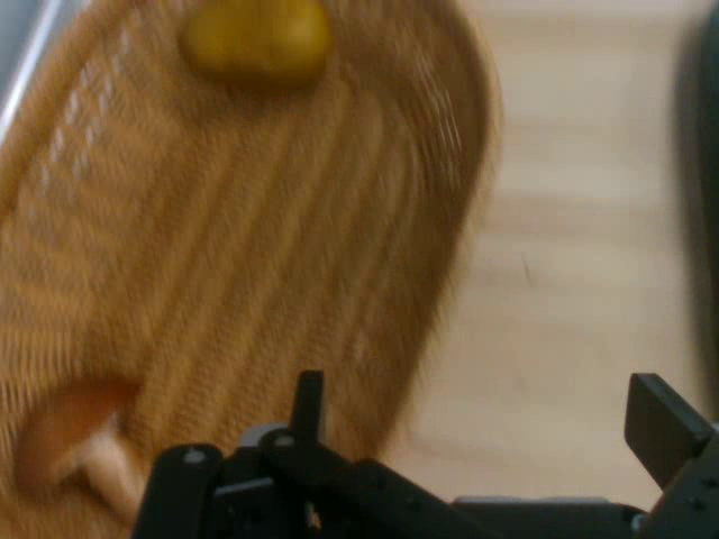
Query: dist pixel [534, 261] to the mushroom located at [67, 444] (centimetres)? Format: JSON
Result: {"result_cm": 27.5}
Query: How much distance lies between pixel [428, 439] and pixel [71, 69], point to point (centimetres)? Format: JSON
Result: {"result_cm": 29.4}
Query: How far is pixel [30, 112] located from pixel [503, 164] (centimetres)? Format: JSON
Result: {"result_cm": 27.5}
